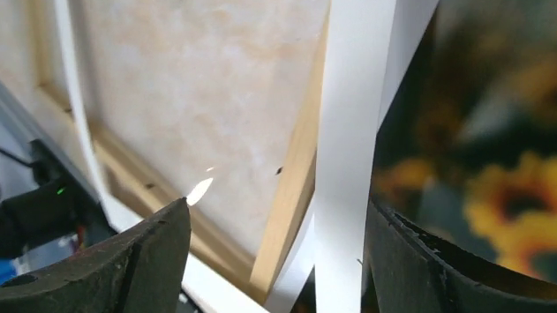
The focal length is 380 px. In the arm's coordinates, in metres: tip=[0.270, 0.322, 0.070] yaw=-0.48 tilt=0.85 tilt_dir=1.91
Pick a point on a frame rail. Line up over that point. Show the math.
Frame rail: at (297, 186)
Spot straight below the gripper: (347, 168)
Error right in the image ≈ -0.021 m
Error up in the image ≈ -0.011 m
Image right, in the arm's axes = (cos(yaw), sin(yaw)) = (cos(-0.48), sin(-0.48)) = (0.887, -0.462)
Image up, in the arm's axes = (-sin(yaw), cos(yaw)) = (0.462, 0.887)
Move = error right × image right + error up × image up = -0.021 × (0.887, -0.462) + (-0.011) × (0.462, 0.887) = (-0.024, 0.000) m
Target = tip + move = (0.270, 0.322) + (-0.024, 0.000) = (0.246, 0.322) m
Length of the move = √((-0.024)² + 0.000²) = 0.024 m
Already lined up (within 0.02 m)? 0.024 ≥ 0.02, so no
